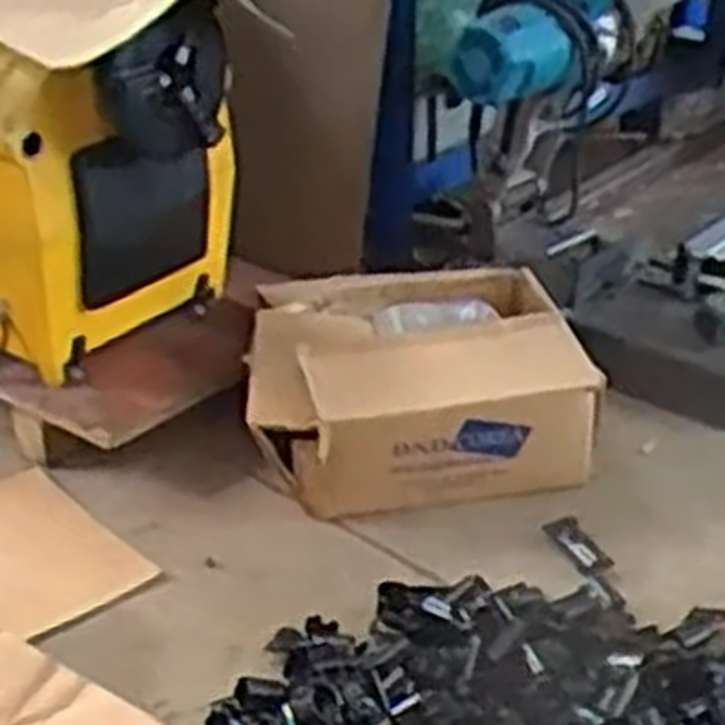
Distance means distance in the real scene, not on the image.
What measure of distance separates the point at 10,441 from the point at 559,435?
656mm

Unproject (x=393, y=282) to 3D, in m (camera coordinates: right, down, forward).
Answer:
(0.038, -0.099, 1.703)

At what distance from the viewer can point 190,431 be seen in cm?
150.5

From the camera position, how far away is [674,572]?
1363 millimetres

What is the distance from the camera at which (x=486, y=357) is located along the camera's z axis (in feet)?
4.84

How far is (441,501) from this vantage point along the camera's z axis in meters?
1.48

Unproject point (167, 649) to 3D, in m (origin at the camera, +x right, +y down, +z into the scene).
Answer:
(-0.183, 0.268, 1.253)

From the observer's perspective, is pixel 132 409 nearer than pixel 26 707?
No

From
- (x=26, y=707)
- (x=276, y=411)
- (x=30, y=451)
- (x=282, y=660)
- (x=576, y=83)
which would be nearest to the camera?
(x=26, y=707)

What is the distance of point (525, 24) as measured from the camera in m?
1.66

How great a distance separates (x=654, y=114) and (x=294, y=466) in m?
1.25

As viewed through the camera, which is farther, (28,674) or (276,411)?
(276,411)

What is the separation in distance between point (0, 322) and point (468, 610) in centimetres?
69.0

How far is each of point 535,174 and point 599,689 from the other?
3.083 ft

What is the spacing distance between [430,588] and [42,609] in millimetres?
392

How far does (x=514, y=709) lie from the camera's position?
3.505 feet

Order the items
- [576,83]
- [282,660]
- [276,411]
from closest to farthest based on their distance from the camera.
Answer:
[282,660], [276,411], [576,83]

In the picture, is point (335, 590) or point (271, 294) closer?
point (335, 590)

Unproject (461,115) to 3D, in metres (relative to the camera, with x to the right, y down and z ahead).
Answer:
(0.146, -0.364, 2.051)

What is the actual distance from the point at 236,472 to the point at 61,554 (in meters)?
0.21

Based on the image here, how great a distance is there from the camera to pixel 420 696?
1.10 metres

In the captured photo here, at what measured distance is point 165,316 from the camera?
1.68 m

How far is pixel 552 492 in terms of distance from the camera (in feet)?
4.98
